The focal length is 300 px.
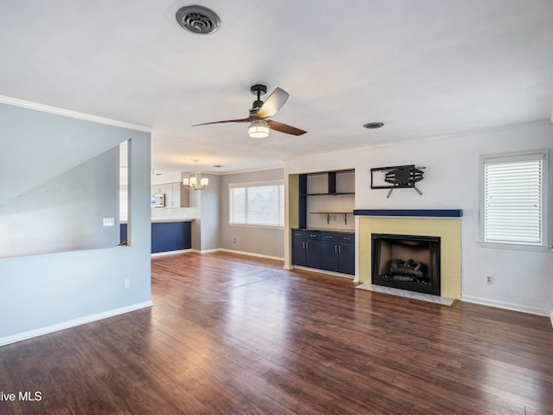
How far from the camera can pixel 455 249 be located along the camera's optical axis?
4.68 m

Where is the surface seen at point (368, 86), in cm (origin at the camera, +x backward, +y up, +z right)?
(-275, 110, 83)

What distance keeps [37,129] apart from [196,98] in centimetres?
183

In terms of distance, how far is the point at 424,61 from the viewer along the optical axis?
2.30m

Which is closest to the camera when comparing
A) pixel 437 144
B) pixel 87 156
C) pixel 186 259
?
pixel 87 156

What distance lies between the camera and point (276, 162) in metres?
7.41

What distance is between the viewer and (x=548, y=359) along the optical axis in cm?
290

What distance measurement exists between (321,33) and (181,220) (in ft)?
25.7

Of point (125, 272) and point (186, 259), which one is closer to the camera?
point (125, 272)

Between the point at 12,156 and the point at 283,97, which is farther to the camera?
the point at 12,156

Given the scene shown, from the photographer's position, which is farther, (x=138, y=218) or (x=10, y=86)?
(x=138, y=218)

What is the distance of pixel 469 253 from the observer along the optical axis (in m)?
4.58

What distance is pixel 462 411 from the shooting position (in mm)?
2136

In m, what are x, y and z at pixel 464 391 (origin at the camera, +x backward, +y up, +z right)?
(-2.37, -1.42, 1.44)

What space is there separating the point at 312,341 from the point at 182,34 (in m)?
2.98

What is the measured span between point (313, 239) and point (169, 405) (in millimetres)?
4698

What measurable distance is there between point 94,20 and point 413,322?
13.9ft

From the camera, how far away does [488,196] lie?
4.46 m

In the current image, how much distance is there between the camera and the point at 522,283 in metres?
4.17

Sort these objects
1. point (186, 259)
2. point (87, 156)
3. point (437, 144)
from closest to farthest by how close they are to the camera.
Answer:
point (87, 156) < point (437, 144) < point (186, 259)

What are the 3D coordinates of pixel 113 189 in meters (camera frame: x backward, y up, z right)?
(-4.43, 0.28, -2.47)

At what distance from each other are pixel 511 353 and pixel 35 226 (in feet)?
18.1

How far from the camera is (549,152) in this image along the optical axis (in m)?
3.97
